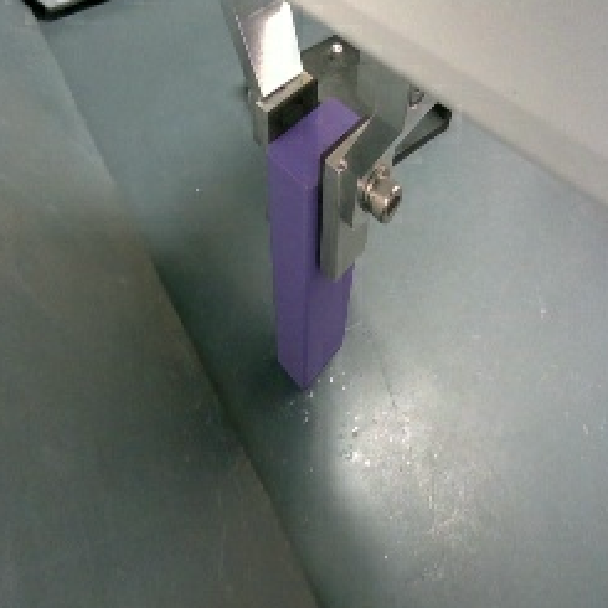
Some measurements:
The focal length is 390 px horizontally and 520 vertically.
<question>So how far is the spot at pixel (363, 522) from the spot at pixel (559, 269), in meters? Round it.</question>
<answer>It comes to 0.17 meters.</answer>
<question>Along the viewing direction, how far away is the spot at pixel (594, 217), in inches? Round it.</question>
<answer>10 inches or so.</answer>
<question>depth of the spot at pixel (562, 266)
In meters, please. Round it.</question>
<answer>The camera is 0.24 meters from the spot at pixel (562, 266).</answer>
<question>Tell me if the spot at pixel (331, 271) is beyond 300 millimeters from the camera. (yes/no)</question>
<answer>no</answer>
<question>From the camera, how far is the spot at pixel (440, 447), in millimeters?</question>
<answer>I'd estimate 187 millimeters.</answer>
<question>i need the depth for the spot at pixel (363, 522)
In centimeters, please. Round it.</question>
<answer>Close to 17 centimeters.</answer>
